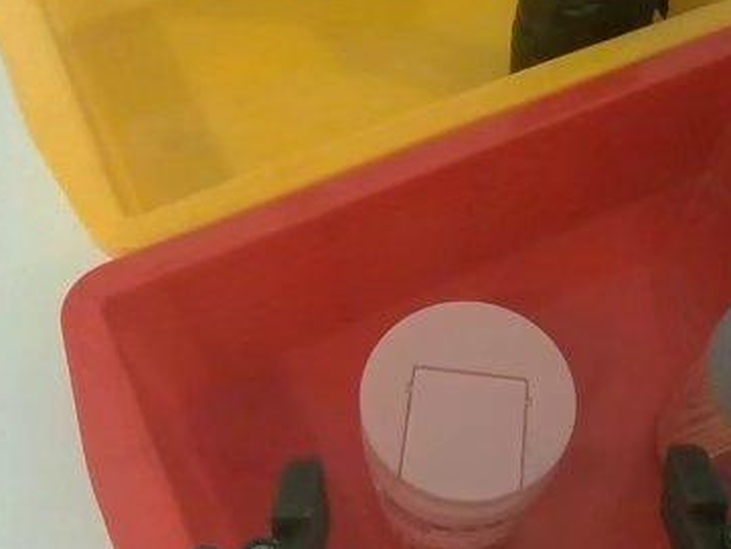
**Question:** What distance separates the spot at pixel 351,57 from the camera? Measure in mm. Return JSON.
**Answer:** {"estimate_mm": 337}

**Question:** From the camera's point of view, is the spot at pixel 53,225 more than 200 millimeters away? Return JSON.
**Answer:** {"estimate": true}

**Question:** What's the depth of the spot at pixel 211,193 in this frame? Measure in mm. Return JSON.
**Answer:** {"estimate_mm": 225}

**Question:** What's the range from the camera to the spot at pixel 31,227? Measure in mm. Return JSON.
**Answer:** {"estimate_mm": 305}

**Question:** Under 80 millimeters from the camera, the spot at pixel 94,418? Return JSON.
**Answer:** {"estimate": false}

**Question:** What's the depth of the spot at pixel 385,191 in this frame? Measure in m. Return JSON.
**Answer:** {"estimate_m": 0.224}

